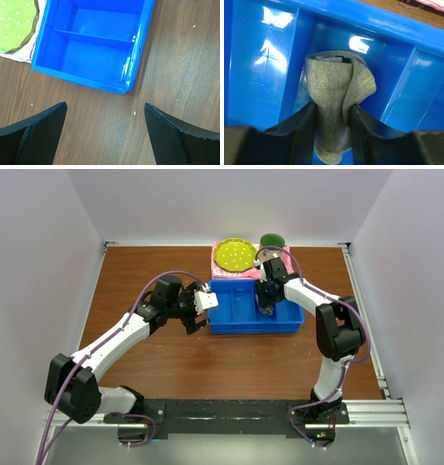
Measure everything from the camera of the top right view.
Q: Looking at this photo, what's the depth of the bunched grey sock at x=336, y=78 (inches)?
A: About 4.8 inches.
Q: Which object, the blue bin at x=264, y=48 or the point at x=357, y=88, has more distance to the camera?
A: The blue bin at x=264, y=48.
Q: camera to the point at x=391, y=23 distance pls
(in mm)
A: About 73 millimetres.
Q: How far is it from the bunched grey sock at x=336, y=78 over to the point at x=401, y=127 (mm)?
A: About 126 millimetres.
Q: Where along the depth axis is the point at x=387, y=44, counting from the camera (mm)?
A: About 147 millimetres.
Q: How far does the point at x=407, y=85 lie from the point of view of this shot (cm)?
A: About 16.8 centimetres.
